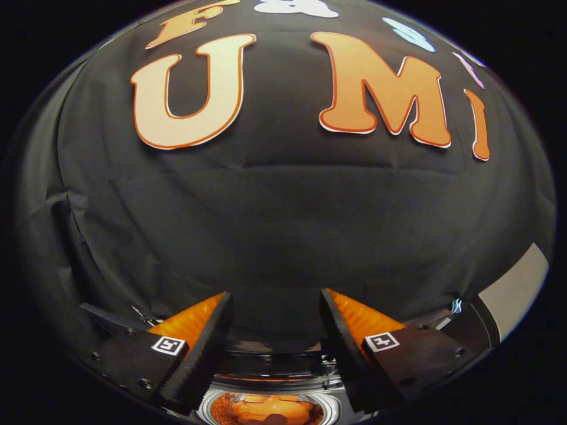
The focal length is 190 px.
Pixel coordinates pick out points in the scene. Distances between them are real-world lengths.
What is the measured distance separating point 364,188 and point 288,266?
0.291m

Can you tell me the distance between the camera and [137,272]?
0.496m

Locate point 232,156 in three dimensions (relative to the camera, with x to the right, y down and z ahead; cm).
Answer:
(-10.2, -13.2, 36.8)

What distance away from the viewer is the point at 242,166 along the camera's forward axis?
378 mm

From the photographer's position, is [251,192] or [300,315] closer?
[251,192]

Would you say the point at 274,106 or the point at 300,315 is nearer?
the point at 274,106

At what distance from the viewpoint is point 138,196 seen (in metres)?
0.416

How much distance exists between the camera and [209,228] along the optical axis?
450 millimetres

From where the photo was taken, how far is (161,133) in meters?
0.336

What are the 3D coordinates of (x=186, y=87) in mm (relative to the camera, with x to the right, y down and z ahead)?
(-201, -311, 286)

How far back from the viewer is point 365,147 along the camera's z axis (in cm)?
35.4

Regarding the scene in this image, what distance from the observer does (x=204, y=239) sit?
0.464 metres

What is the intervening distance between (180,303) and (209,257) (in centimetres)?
32.9

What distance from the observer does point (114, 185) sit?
1.290 ft

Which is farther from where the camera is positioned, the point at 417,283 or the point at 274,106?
the point at 417,283

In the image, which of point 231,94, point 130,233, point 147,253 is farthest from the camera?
point 147,253

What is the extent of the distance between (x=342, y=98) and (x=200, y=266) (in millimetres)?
603

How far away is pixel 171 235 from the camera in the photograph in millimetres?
467

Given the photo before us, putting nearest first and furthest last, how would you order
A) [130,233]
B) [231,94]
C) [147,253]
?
1. [231,94]
2. [130,233]
3. [147,253]

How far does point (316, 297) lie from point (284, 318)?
0.540ft

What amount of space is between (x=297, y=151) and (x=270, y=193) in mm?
114

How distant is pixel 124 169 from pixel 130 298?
50.5cm

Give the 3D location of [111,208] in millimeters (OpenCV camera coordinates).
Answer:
(-515, -24, 411)
